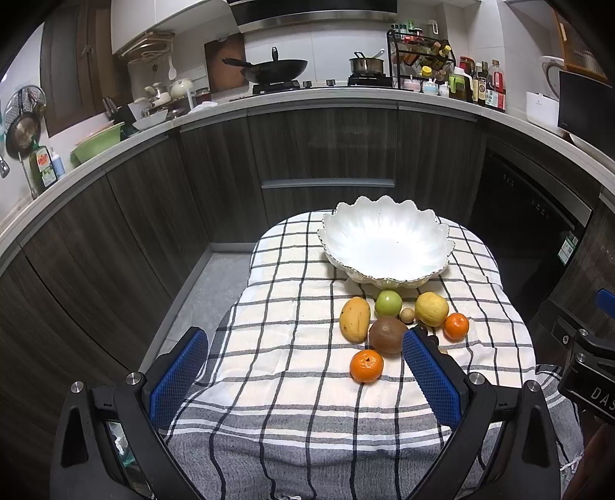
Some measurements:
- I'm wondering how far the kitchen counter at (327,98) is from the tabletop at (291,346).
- 826 mm
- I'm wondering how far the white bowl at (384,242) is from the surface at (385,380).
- 325 mm
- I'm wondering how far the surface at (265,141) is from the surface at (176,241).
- 613 mm
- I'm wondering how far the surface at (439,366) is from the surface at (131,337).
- 986 mm
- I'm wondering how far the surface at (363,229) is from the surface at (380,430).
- 442 mm
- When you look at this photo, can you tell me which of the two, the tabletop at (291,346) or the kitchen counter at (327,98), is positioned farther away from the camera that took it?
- The kitchen counter
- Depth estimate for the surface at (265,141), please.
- 888 mm
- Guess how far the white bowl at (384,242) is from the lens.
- 529 mm
